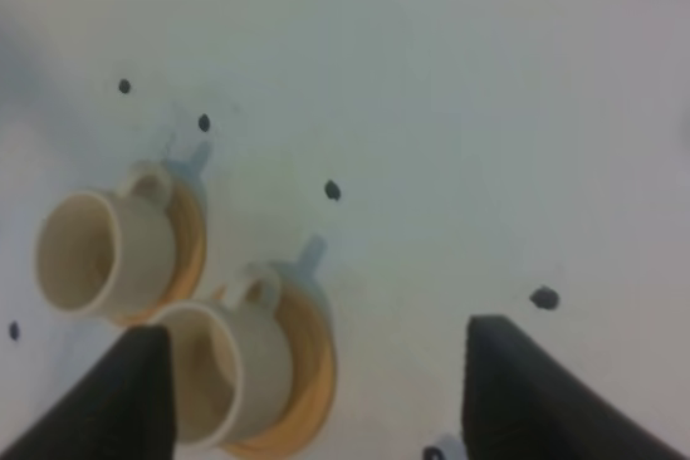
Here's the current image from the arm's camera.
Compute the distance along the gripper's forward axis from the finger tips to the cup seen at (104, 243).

226 mm

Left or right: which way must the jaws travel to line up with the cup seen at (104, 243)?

left

